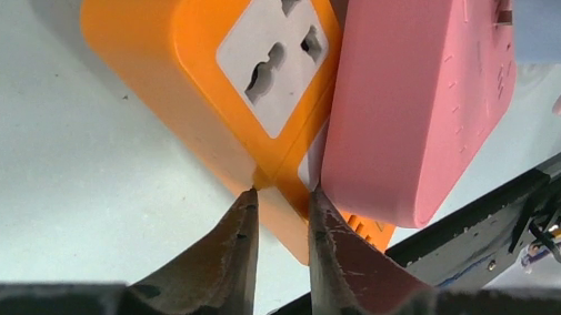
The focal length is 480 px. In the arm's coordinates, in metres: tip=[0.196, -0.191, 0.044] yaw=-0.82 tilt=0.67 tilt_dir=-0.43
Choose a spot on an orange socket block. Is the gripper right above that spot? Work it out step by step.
Orange socket block: pixel (166, 6)
Going straight down, the gripper lands at: (283, 201)
Gap right in the picture ~ -0.029 m
Gap up in the picture ~ 0.071 m
Picture right, in the arm's axes = (cos(yaw), sin(yaw)) = (cos(-0.82), sin(-0.82)) = (0.682, -0.731)
Picture up, in the arm's axes = (-sin(yaw), cos(yaw)) = (0.731, 0.682)
Move = gap right * picture right + gap up * picture up = -0.029 * (0.682, -0.731) + 0.071 * (0.731, 0.682) = (0.032, 0.070) m
Target = tip + move = (0.196, -0.191) + (0.032, 0.070) = (0.228, -0.121) m
Distance to move = sqrt(0.032**2 + 0.070**2) = 0.077 m
Lined up (within 0.02 m)? 0.077 >= 0.02, so no
